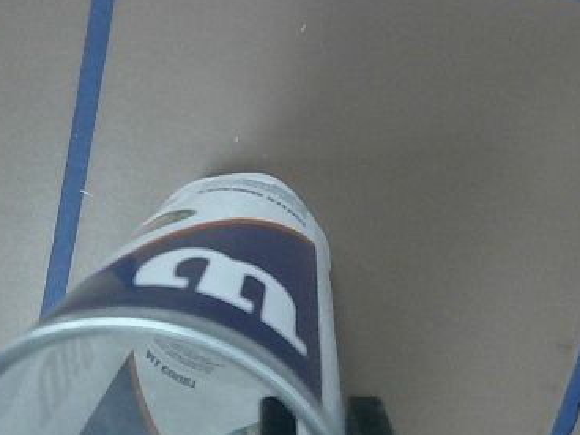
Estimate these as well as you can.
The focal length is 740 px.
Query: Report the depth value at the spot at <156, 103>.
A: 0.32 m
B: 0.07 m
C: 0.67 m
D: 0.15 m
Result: A
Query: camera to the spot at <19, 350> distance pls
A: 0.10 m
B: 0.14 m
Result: B
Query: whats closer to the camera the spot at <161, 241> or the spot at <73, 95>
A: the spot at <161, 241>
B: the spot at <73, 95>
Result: A
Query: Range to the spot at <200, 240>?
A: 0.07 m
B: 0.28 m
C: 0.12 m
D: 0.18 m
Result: D
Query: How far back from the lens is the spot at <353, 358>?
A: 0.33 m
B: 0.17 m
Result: A
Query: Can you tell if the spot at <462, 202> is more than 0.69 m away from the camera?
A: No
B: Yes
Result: A
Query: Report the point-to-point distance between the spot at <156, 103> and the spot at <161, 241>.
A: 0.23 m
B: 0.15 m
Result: B
